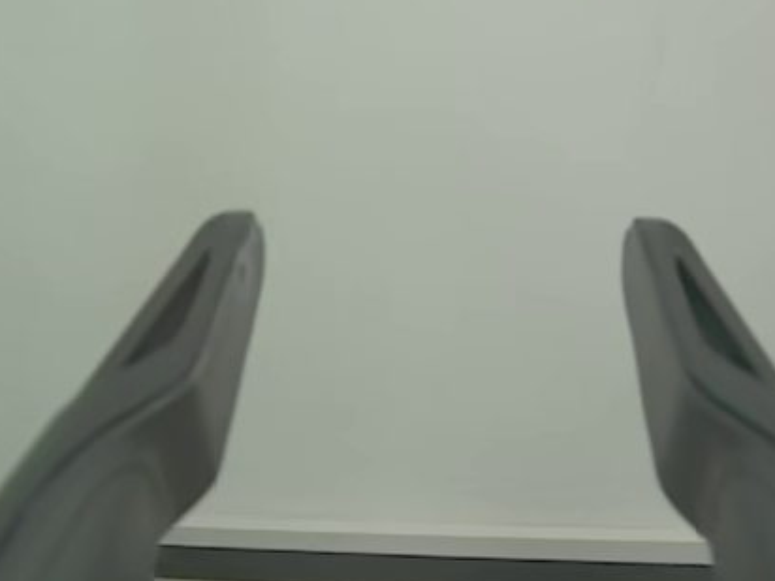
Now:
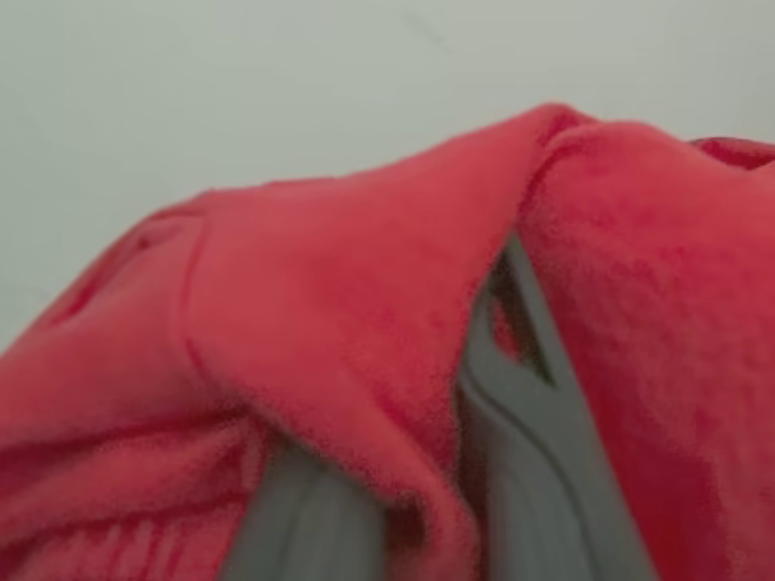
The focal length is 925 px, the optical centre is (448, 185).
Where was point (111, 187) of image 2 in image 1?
[452, 285]
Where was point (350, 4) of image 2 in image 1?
[727, 82]
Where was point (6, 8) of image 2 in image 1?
[355, 97]
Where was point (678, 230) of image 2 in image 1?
moved
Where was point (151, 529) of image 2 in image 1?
moved
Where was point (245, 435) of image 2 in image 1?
moved
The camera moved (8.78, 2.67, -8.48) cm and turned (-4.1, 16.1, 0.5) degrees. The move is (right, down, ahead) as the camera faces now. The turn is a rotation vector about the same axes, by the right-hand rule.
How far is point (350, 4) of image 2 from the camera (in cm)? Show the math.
Match in image 1: (727, 82)
Lens distortion: small
Corrected for the turn = (727, 82) rotated by (4.1, -16.1, -0.5) degrees = (459, 19)
Parallax in x = 459 - 350 = 109 px
Pixels from centre = 459 - 448 = 11 px
Depth = (focal length * move right - pixels from centre * move ahead) / parallax = (925 * 8.78 - 11 * (-8.48)) / 109 = (8121.5 - (-93.28)) / 109 = 8214.78 / 109 = 75.4 cm
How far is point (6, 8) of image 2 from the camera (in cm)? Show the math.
Match in image 1: (355, 97)
Lens distortion: small
Corrected for the turn = (355, 97) rotated by (4.1, -16.1, -0.5) degrees = (74, 22)
Parallax in x = 74 - 6 = 68 px
Pixels from centre = 74 - 448 = -374 px
Depth = (focal length * move right - pixels from centre * move ahead) / parallax = (925 * 8.78 - (-374) * (-8.48)) / 68 = (8121.5 - 3171.52) / 68 = 4949.98 / 68 = 72.8 cm
